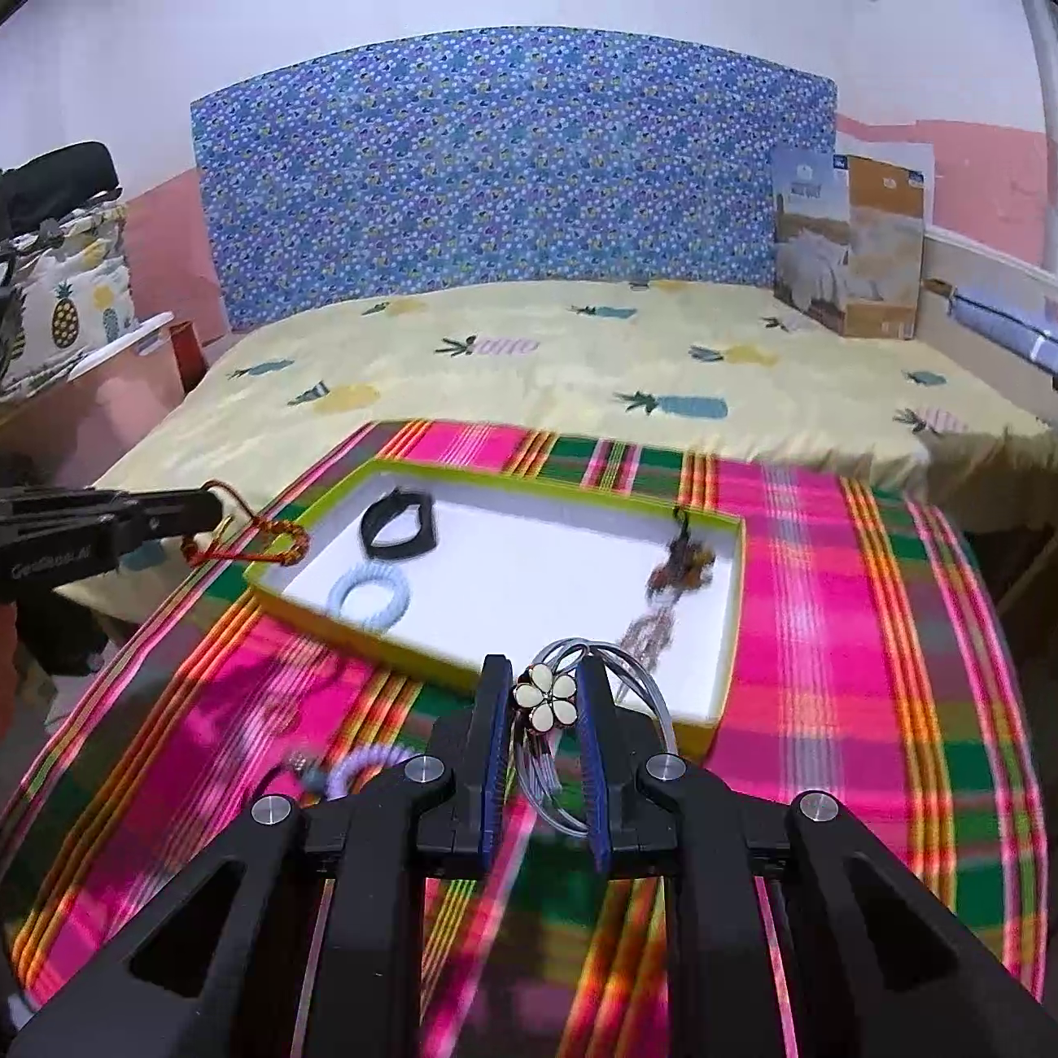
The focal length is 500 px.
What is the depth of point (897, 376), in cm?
85.0
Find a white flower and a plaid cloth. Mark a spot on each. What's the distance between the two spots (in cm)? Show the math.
White flower: pixel (544, 696), depth ≈ 11.5 cm
Plaid cloth: pixel (874, 688), depth ≈ 22.4 cm
Difference across the image ≈ 18.9 cm
Depth difference = 22.4 - 11.5 = 10.9 cm
Distance = √(difference across the image² + depth difference²) = √(18.9² + 10.9²) = 21.8 cm
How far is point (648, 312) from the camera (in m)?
1.12
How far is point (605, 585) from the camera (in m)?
0.30
